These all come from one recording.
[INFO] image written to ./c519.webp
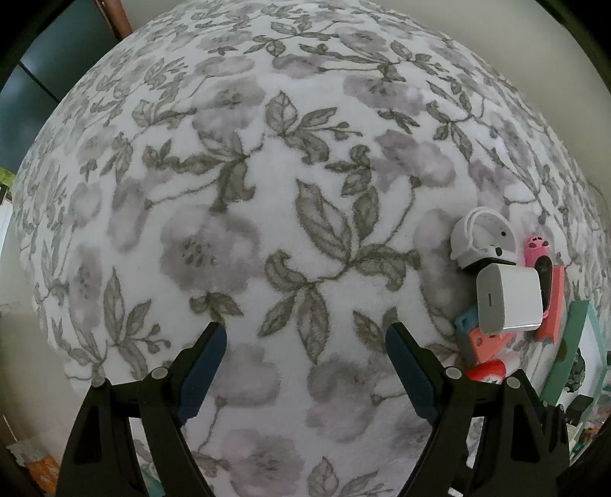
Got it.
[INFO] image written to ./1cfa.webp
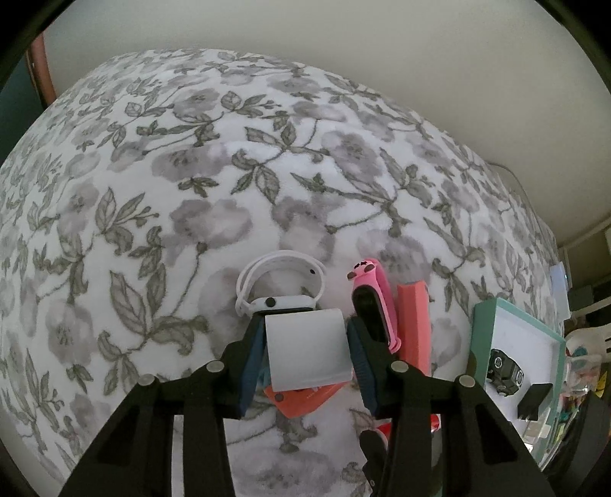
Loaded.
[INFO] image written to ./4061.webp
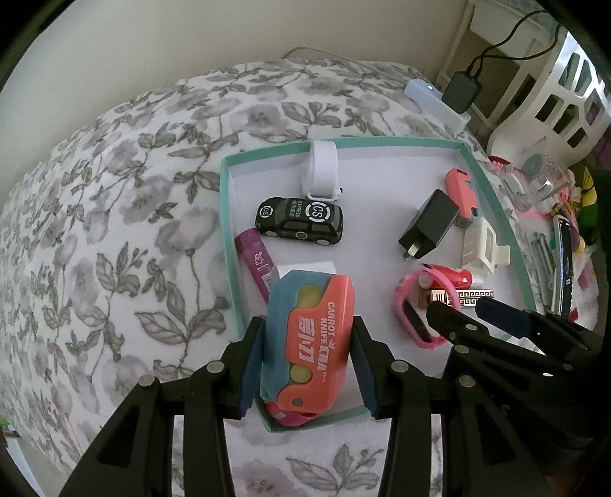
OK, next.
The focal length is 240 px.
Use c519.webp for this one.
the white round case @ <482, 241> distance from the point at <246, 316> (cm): 17.6
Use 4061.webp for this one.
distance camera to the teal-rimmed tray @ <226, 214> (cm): 18.0
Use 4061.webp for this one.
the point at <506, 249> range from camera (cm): 17.2
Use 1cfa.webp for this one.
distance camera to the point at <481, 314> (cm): 17.8
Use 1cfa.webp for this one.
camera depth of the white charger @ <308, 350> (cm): 11.1
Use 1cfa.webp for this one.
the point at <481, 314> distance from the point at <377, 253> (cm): 12.7
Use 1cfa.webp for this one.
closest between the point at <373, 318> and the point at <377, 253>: point at <373, 318>
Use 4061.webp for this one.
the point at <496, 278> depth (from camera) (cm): 19.6
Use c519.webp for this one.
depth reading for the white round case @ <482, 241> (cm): 14.1
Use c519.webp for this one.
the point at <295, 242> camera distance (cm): 14.0
